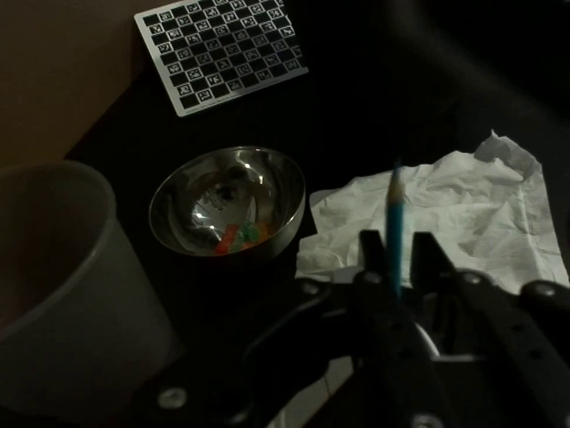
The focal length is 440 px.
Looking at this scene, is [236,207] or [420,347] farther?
[236,207]

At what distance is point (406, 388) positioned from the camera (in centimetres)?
7.5

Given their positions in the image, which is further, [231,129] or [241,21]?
[241,21]

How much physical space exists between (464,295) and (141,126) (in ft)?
1.634

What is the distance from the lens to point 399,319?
9.9cm

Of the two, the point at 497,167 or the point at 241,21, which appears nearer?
the point at 497,167

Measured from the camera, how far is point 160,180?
1.529ft

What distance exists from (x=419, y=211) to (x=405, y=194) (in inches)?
1.57

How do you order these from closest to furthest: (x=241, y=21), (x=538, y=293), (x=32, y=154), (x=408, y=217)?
(x=538, y=293) → (x=408, y=217) → (x=32, y=154) → (x=241, y=21)

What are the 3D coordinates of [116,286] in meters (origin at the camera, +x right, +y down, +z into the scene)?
(-0.067, 0.029, 0.178)

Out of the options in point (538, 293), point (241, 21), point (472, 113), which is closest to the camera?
point (538, 293)

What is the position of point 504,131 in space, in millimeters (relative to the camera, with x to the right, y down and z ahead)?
(223, -84, 428)

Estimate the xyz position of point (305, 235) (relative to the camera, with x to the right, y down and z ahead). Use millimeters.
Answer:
(18, 19, 381)

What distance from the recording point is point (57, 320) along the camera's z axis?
0.153 m

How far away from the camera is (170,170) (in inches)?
18.74

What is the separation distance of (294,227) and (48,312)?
201 mm

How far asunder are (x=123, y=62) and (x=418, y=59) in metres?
0.397

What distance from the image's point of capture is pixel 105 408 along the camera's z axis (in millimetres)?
207

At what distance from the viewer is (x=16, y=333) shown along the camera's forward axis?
0.144 meters

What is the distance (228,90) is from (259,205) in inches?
9.33

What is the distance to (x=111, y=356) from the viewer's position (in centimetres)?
18.9

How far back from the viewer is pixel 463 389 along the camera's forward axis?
85mm

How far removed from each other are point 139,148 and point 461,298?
463 mm
